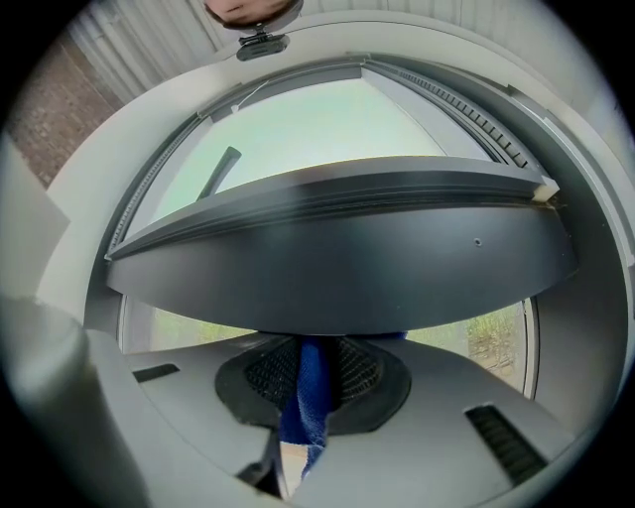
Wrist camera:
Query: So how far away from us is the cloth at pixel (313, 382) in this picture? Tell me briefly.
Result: The camera is separated from the cloth at pixel (313, 382) by 9.0 cm.
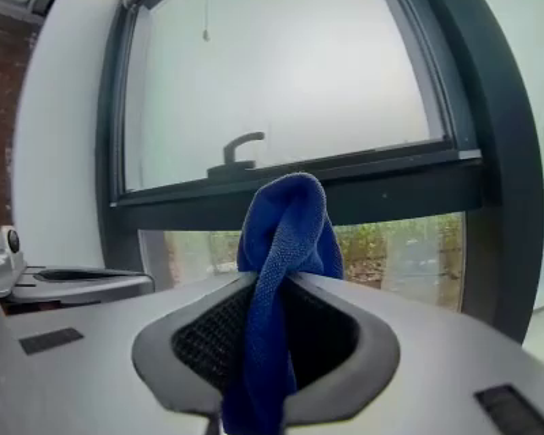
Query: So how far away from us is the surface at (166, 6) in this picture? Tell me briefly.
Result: The camera is separated from the surface at (166, 6) by 43.4 cm.
